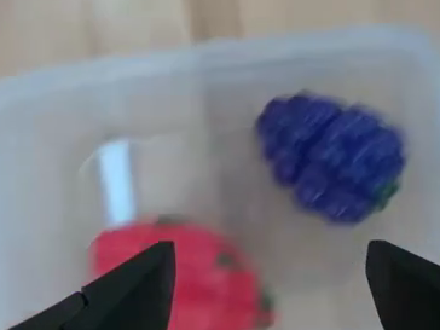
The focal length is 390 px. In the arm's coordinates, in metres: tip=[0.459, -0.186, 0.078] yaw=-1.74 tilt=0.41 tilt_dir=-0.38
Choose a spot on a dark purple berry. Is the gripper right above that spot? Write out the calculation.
Dark purple berry: pixel (332, 157)
Going straight down, the gripper lands at: (246, 242)
Offset right in the picture: about 0.027 m
Offset up in the picture: about 0.034 m
Picture right, in the arm's axes = (cos(yaw), sin(yaw)) = (cos(-1.74), sin(-1.74)) = (-0.168, -0.986)
Picture up, in the arm's axes = (-sin(yaw), cos(yaw)) = (0.986, -0.168)
Move = offset right * picture right + offset up * picture up = 0.027 * (-0.168, -0.986) + 0.034 * (0.986, -0.168) = (0.029, -0.032) m
Target = tip + move = (0.459, -0.186) + (0.029, -0.032) = (0.488, -0.218) m
Distance to move = sqrt(0.029^2 + (-0.032)^2) = 0.043 m
Lined up (within 0.02 m)? 0.043 >= 0.02, so no
